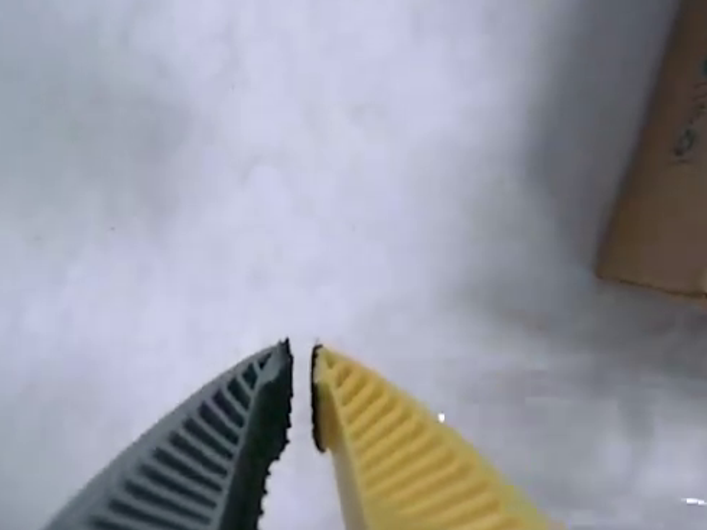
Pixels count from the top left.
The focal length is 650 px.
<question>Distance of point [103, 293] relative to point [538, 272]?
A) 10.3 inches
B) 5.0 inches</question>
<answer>B</answer>
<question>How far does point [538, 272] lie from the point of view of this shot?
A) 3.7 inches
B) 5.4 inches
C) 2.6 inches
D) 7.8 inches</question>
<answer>D</answer>
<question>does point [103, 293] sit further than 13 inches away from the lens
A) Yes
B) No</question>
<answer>B</answer>
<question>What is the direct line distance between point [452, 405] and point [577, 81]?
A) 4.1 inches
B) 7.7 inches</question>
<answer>A</answer>
